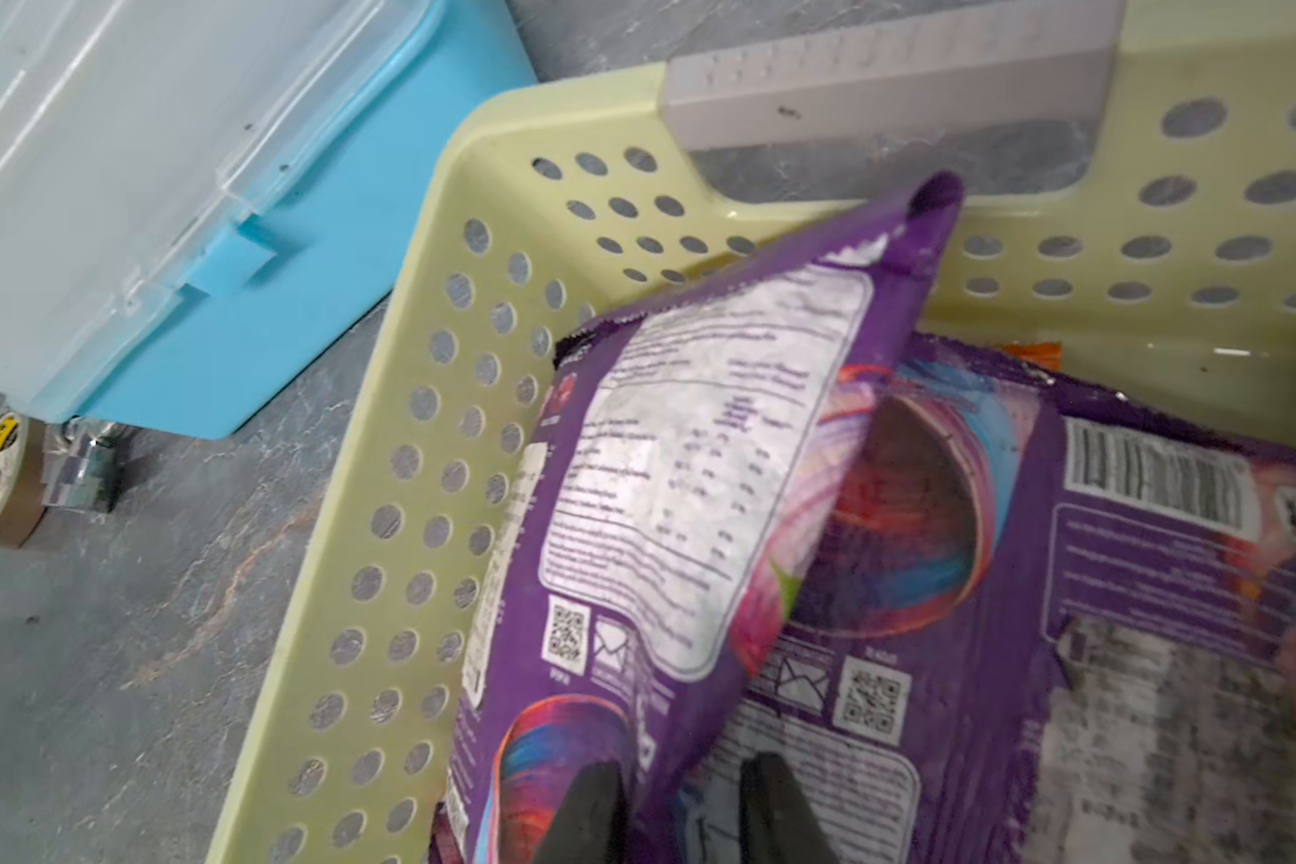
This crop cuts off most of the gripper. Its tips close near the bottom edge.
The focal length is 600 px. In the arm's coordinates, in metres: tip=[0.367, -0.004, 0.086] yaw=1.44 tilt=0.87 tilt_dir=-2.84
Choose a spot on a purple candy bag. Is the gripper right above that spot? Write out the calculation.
Purple candy bag: pixel (702, 468)
Going straight down, the gripper lands at: (687, 808)
Error right in the image ≈ 0.009 m
Error up in the image ≈ 0.048 m
Image right, in the arm's axes = (cos(yaw), sin(yaw)) = (cos(1.44), sin(1.44)) = (0.130, 0.991)
Image up, in the arm's axes = (-sin(yaw), cos(yaw)) = (-0.991, 0.130)
Move = error right × image right + error up × image up = 0.009 × (0.130, 0.991) + 0.048 × (-0.991, 0.130) = (-0.046, 0.015) m
Target = tip + move = (0.367, -0.004) + (-0.046, 0.015) = (0.321, 0.011) m
Distance to move = √((-0.046)² + 0.015²) = 0.048 m
Lined up (within 0.02 m)? 0.048 ≥ 0.02, so no
